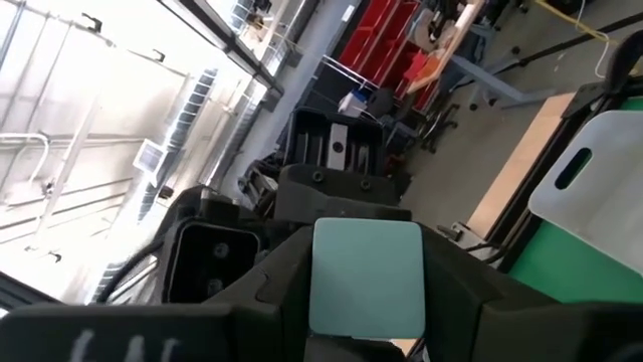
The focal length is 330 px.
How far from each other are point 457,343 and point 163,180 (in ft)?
13.505

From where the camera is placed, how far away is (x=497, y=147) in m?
2.351

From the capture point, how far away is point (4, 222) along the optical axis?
251.0 cm

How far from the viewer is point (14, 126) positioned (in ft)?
7.386

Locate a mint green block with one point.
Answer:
(367, 276)

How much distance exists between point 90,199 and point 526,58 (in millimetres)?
4323

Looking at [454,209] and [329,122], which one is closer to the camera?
[329,122]

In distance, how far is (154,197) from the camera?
3.813 m

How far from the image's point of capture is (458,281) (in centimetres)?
6.7

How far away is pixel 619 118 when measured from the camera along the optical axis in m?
0.343

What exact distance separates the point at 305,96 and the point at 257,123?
753mm

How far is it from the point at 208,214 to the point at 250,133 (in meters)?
4.364

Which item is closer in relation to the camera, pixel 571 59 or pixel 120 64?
pixel 571 59

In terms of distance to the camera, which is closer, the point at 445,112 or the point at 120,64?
the point at 120,64

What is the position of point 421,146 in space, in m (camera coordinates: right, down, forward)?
(1.161, -0.437, 3.823)

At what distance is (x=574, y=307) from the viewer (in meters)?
0.040

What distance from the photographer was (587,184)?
1.242 feet

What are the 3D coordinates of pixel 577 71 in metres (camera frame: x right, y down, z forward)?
(1.539, -0.675, 1.941)
